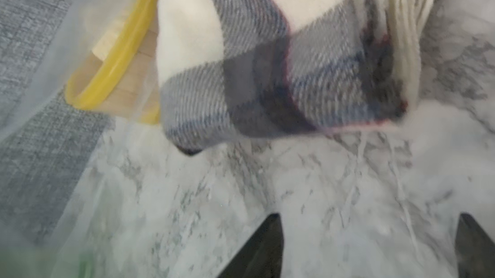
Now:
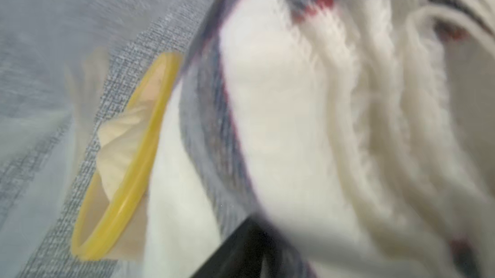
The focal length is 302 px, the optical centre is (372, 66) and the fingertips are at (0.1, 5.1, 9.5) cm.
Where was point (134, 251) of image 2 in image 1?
[128, 101]
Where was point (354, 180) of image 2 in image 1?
out of view
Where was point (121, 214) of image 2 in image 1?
[119, 65]
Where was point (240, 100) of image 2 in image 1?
out of view
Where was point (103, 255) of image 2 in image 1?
[99, 103]
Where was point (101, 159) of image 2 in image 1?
[99, 29]
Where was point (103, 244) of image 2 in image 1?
[100, 93]
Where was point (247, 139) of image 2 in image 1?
out of view
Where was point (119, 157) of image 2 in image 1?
[115, 22]
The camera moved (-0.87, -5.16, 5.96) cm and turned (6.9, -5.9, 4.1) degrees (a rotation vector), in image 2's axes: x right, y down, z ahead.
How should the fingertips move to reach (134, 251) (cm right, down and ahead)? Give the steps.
In image 1: (128, 101)
Lens distortion: small, but non-square pixels can throw off triangulation
Depth by eye: about 21.3 cm
Right of the camera: about -16.8 cm
Down from the camera: about 12.2 cm
Offset = (right, down, depth) - fingertips = (-16.8, 12.2, 21.3) - (0.1, 5.1, 9.5) = (-16.9, 7.1, 11.8) cm
Between the fingers? no
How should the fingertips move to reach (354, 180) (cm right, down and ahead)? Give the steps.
In image 1: out of view, so can't triangulate
Depth by eye: about 6.2 cm
Right of the camera = (x - centre x) * depth / focal length = (354 - 372) * 6.2 / 302 = -0.4 cm
Down from the camera = (y - centre y) * depth / focal length = (180 - 66) * 6.2 / 302 = 2.3 cm
Offset = (right, down, depth) - fingertips = (-0.4, 2.3, 6.2) - (0.1, 5.1, 9.5) = (-0.5, -2.8, -3.3) cm
Between the fingers? no
